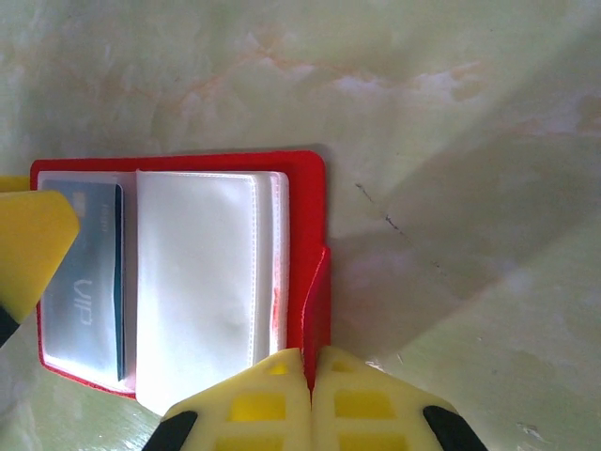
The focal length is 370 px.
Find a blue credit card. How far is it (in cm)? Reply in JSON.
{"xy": [82, 300], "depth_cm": 15.7}
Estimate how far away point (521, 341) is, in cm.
9.2
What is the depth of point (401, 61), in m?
0.103
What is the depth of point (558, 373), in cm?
8.9
